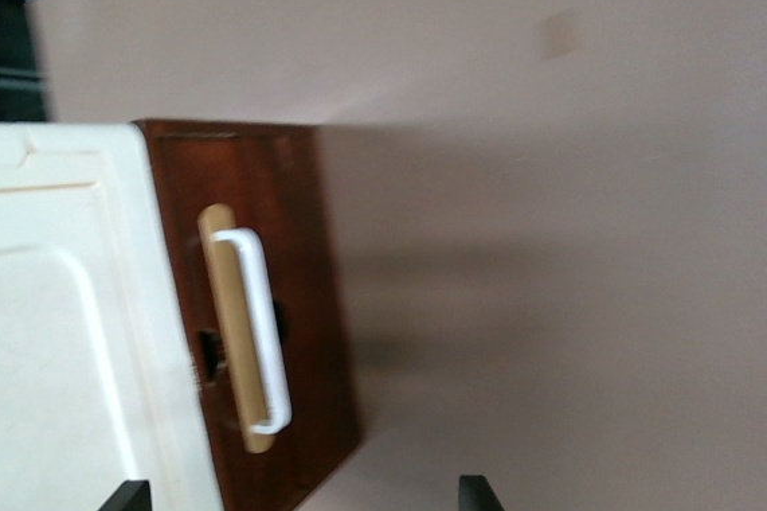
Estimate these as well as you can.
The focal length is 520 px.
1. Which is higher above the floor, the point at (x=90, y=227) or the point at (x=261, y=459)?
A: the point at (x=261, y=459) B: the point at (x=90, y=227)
B
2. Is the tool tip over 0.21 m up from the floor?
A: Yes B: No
A
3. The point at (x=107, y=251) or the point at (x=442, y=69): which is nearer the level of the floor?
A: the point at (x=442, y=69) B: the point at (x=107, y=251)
A
